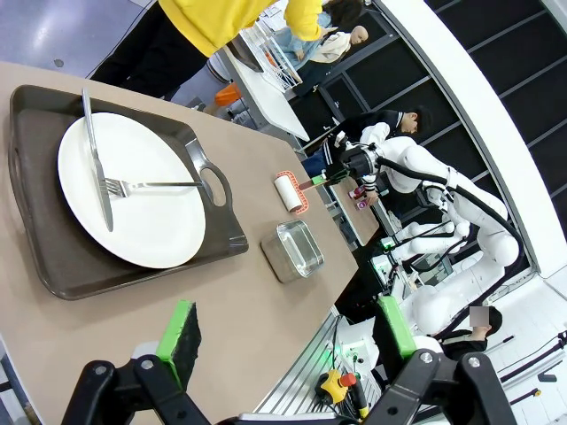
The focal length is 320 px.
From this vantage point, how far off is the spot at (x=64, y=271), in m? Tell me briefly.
Estimated at 0.28 meters.

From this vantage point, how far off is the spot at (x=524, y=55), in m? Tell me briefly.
Estimated at 2.94 meters.

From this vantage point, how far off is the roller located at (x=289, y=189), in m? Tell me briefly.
Estimated at 0.91 meters.

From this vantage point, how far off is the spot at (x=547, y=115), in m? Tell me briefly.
Estimated at 2.99 meters.

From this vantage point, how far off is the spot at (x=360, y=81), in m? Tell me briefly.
Estimated at 4.12 meters.

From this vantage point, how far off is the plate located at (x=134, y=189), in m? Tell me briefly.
Estimated at 0.42 meters.

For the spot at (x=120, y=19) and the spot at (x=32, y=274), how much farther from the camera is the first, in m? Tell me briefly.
The gap is 1.92 meters.

